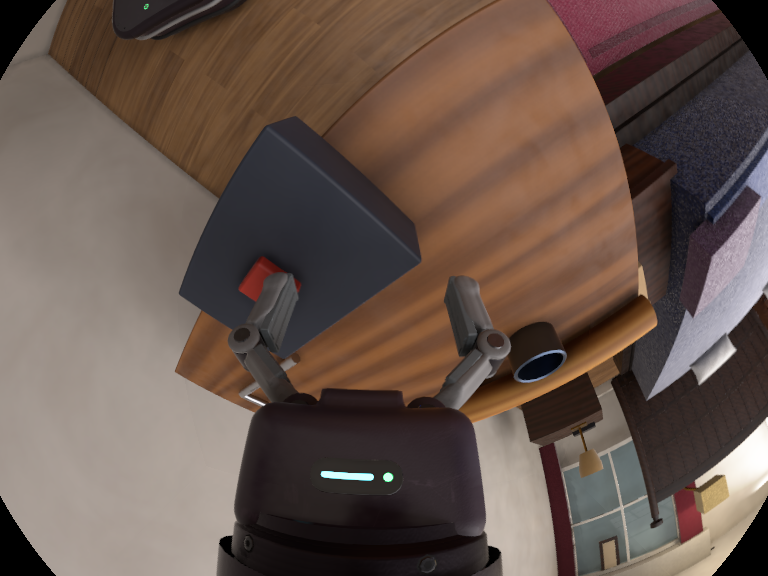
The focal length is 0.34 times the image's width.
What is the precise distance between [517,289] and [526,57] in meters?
0.174

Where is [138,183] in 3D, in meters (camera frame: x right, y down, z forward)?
(-0.893, -0.380, 0.605)

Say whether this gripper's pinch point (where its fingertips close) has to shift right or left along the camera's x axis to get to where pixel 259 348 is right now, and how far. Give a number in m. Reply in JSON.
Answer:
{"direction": "left", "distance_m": 0.037}

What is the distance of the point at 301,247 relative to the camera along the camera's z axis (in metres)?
0.127

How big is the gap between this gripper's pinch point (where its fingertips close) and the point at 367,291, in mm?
27

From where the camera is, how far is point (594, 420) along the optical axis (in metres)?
1.381

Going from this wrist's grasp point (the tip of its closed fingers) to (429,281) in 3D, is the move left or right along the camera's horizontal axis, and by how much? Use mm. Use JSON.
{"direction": "right", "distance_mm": 41}

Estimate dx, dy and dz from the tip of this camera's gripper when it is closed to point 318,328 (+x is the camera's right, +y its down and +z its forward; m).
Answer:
(-0.037, 0.028, 0.049)

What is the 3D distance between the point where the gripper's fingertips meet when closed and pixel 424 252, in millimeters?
73

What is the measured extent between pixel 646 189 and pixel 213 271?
0.769 m

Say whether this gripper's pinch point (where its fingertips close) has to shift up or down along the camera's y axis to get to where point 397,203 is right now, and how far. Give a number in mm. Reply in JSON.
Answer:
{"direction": "up", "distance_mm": 51}

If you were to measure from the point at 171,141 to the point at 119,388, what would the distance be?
94.4 cm

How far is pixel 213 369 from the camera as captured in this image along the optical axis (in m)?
0.305

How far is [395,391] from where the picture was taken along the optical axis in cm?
6.4

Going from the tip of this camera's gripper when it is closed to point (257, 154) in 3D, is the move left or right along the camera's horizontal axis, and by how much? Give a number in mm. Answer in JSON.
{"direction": "left", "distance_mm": 48}

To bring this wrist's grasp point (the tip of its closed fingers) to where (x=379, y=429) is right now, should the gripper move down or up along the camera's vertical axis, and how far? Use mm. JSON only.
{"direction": "down", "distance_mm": 32}

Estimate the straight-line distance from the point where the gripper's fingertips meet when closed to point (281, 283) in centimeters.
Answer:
4.0

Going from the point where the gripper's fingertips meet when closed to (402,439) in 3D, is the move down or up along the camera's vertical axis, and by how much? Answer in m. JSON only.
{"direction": "down", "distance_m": 0.034}

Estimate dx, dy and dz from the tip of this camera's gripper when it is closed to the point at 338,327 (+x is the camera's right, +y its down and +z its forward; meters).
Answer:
(-0.035, 0.037, 0.114)

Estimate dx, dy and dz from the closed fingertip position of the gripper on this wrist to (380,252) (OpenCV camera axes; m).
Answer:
(0.004, -0.017, 0.010)
